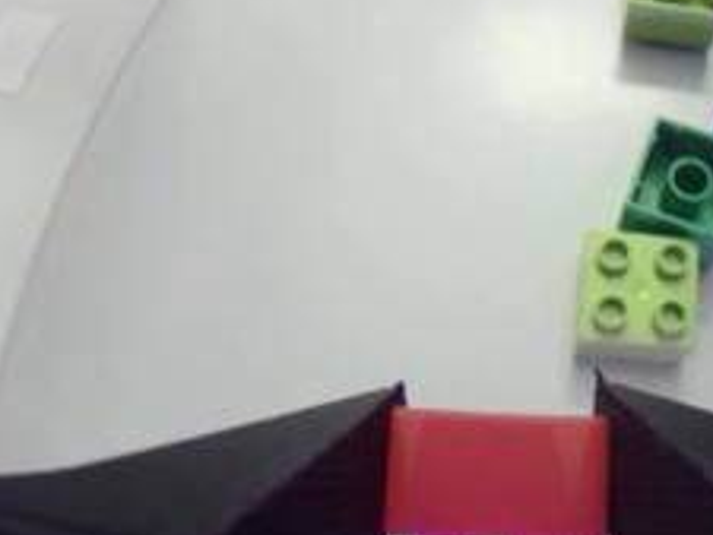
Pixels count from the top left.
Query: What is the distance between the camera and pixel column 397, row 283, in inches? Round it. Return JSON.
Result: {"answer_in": 8}
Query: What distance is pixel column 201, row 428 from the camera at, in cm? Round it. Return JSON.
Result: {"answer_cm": 21}
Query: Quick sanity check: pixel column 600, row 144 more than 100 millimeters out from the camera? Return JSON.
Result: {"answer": true}
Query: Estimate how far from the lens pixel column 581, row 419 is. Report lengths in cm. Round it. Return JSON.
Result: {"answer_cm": 10}
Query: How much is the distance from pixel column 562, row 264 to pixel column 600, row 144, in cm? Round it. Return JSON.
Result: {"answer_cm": 4}
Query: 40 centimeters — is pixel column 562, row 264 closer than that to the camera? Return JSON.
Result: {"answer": true}
